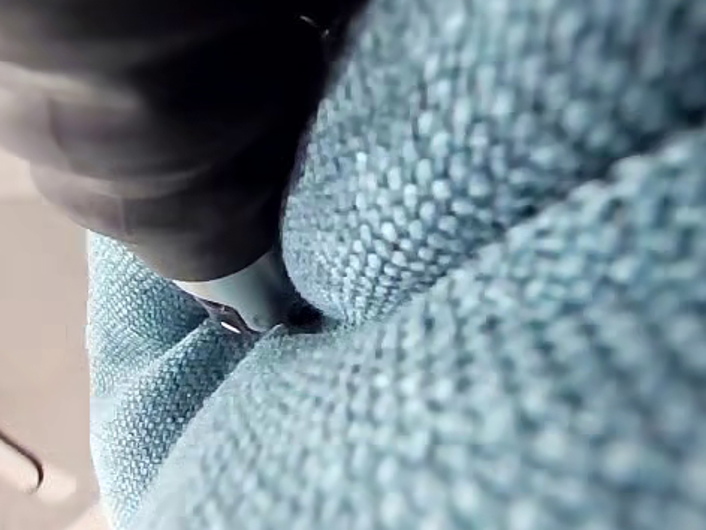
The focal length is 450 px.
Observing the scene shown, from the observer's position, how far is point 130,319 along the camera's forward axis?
9.8 cm

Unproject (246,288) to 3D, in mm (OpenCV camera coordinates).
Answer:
(-19, 4, 80)

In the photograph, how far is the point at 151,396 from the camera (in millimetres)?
90

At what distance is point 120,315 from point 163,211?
0.045 meters

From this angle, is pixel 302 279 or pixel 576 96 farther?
pixel 302 279

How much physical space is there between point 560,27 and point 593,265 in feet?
0.083

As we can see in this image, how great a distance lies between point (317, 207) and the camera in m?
0.061

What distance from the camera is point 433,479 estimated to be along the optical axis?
0.051m

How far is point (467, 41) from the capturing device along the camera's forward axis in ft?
0.157

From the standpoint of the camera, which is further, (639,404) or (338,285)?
(338,285)

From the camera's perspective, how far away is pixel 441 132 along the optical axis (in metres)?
0.049

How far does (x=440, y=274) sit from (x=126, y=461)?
0.238ft

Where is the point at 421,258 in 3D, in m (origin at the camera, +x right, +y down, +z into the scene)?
(0.008, -0.001, 0.055)

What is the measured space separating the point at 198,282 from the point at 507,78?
57 millimetres

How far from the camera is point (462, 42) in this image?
48 millimetres

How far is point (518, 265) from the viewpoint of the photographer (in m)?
0.048

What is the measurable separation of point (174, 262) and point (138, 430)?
38 mm

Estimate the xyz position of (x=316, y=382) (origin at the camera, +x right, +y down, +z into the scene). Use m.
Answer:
(-0.005, 0.016, 0.064)

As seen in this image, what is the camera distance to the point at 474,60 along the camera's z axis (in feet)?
0.155
